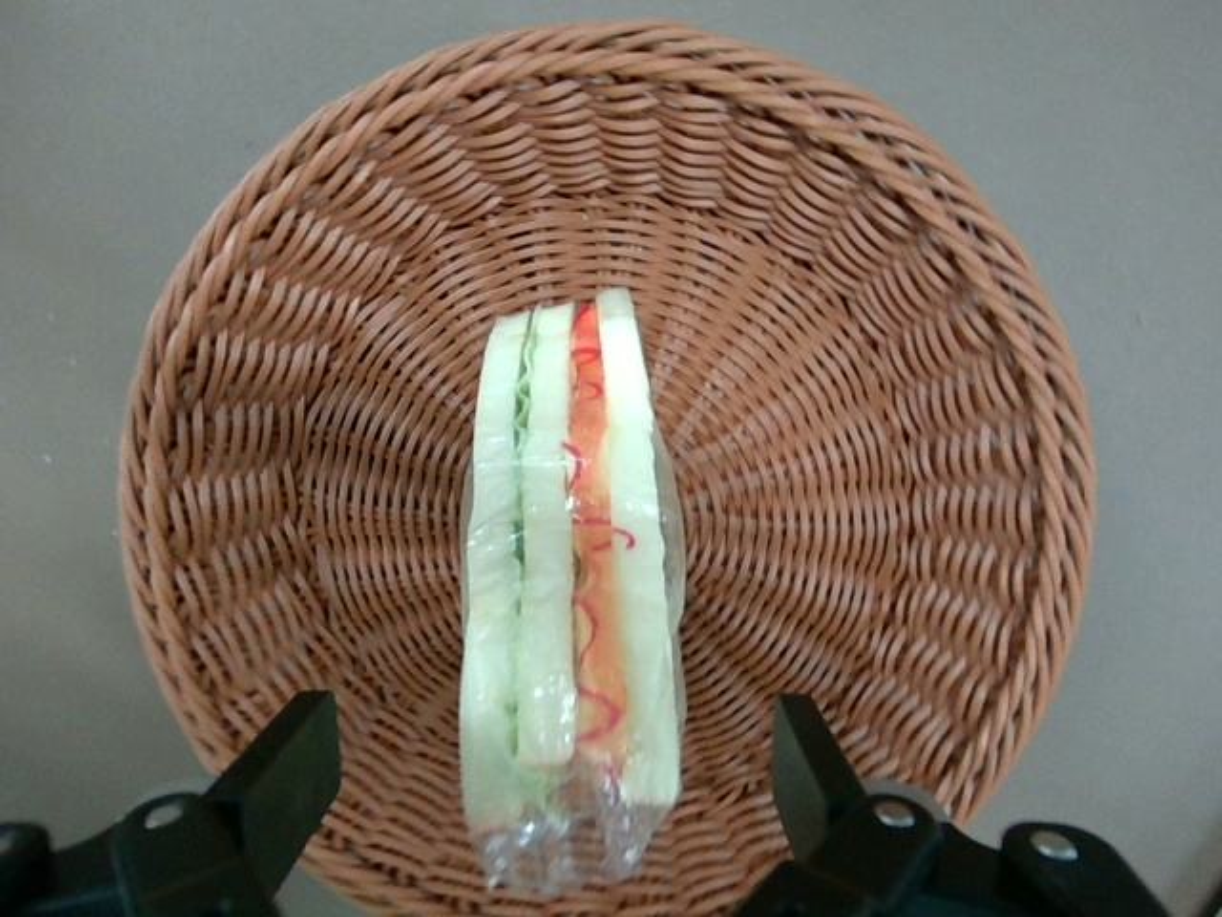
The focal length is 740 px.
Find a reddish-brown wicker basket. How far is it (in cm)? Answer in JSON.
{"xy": [867, 392], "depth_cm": 25.5}
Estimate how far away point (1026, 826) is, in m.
0.102
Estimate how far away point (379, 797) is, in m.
0.259
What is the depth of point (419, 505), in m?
0.264
